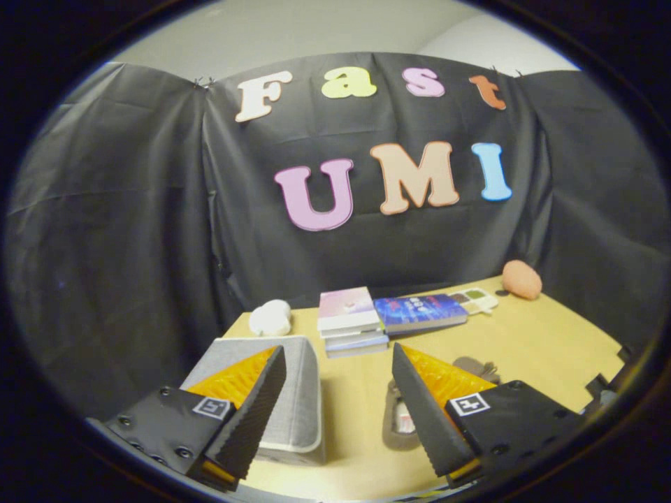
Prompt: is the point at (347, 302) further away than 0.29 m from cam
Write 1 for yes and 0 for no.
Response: 1

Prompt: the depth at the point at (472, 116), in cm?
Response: around 72.1 cm

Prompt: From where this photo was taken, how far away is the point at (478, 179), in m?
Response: around 0.807 m

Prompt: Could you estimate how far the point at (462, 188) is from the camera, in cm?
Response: around 82.5 cm

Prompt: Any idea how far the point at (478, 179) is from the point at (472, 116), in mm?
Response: around 366 mm

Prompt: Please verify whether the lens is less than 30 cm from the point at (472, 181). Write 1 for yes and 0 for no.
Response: 0

